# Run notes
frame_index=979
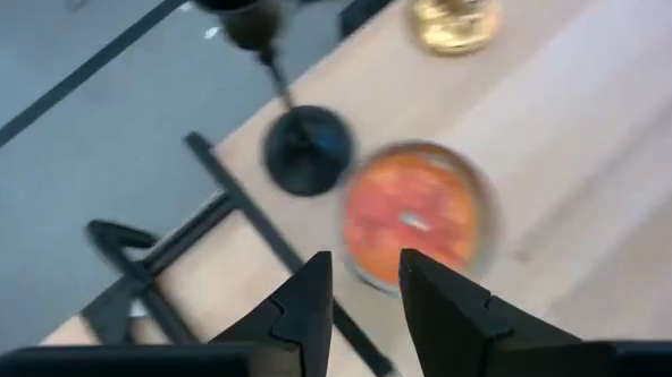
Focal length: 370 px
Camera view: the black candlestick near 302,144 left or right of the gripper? Left.
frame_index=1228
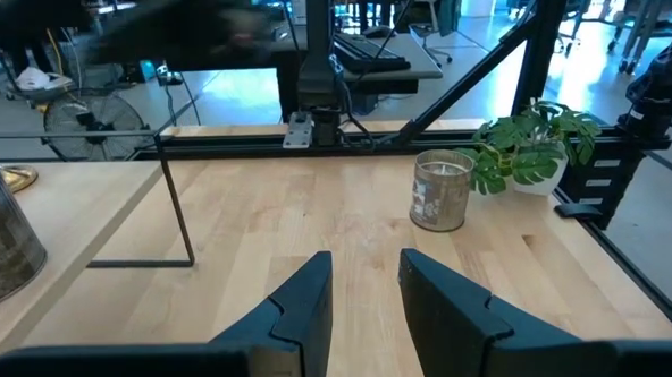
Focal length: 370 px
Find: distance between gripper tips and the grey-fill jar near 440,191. 15.2 inches.
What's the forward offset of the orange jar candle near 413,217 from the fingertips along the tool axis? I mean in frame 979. 2.6 inches.
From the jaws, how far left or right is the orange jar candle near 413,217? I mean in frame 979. 1.2 inches to the right.
